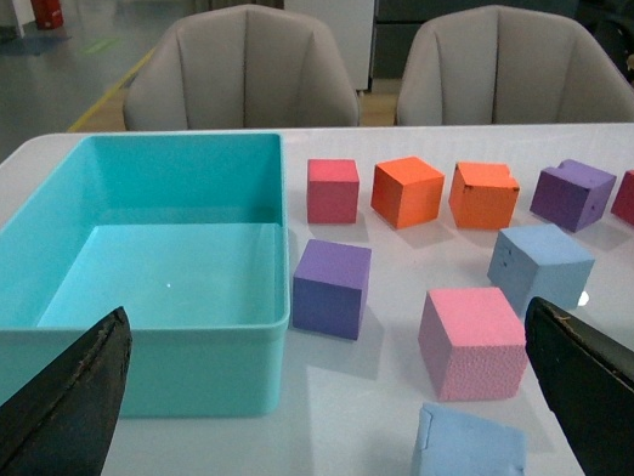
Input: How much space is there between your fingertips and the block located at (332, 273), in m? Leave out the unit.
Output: 0.31
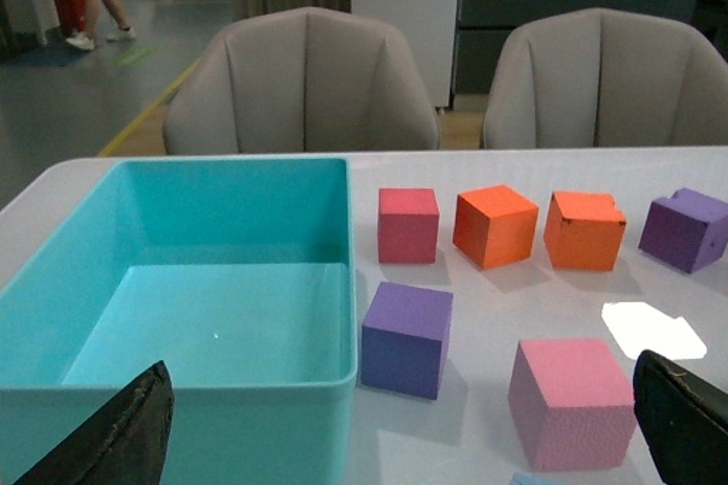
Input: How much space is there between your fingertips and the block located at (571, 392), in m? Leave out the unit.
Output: 0.29
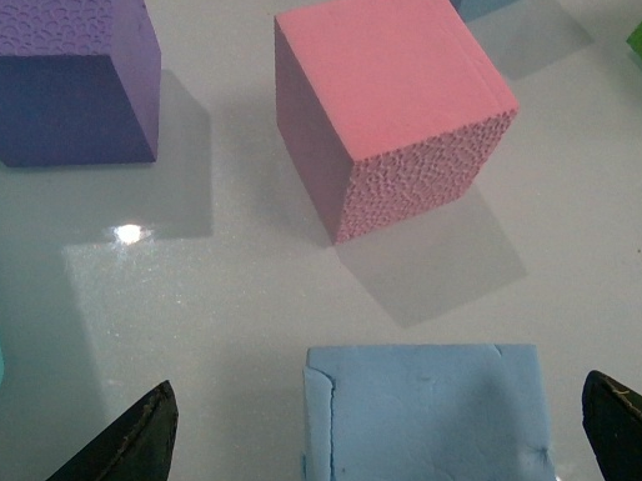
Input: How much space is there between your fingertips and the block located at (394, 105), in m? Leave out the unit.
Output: 0.09
